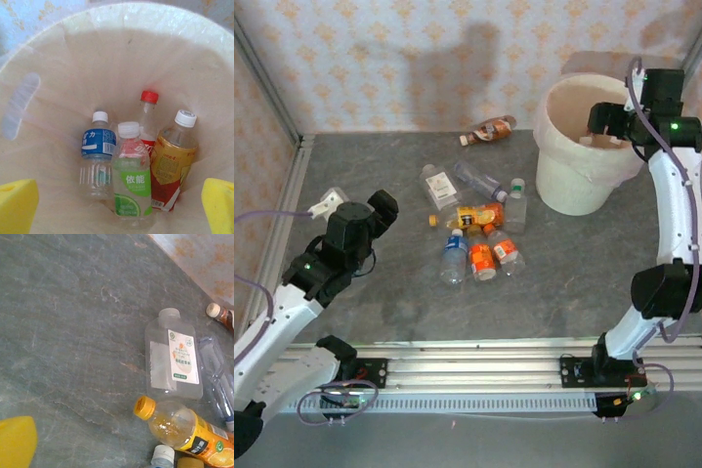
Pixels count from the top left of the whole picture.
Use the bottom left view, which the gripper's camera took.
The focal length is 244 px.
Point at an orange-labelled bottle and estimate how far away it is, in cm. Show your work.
Position in the image: (194, 431)
Edges: (181, 451), (200, 417)
Apparent size = √((200 − 181)² + (451 − 417)²) = 39 px
True size ≈ 5.6 cm
Depth = focal length × true size ÷ apparent size = 244 × 5.6 ÷ 39 = 35.0 cm
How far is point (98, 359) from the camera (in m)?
0.365
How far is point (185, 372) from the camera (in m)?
0.393
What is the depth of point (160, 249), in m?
0.574
